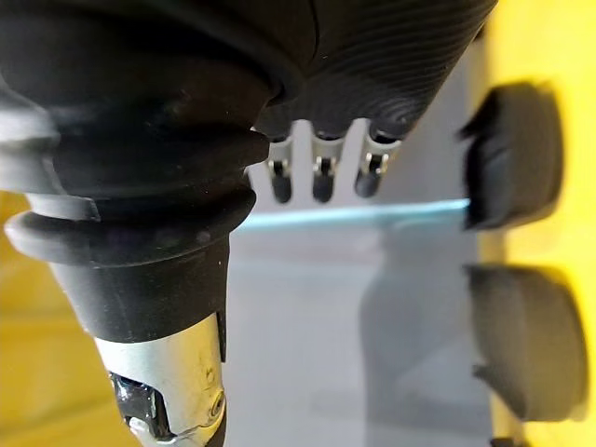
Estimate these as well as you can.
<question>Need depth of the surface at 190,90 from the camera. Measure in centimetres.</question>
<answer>5</answer>
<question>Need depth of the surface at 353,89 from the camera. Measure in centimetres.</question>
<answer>9</answer>
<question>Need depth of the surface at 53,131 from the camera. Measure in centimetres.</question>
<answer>4</answer>
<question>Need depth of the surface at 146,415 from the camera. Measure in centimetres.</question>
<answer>8</answer>
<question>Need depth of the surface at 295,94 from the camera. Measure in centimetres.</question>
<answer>7</answer>
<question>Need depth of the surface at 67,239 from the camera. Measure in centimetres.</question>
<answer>5</answer>
